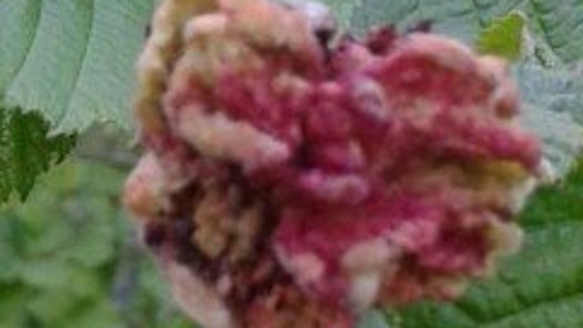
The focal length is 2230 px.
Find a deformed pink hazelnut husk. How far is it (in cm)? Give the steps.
Pixel: (316, 167)
Edges: (138, 100), (514, 244)
Size in pixels = sqrt((514 - 138)^2 + (244 - 100)^2) = 403 px
Physical size ≈ 4.7 cm
Depth = focal length * physical size / size in pixels = 2230 * 4.7 / 403 = 26.0 cm
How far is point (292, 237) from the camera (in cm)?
26.0
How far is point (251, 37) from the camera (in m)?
0.260
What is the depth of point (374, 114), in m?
0.262
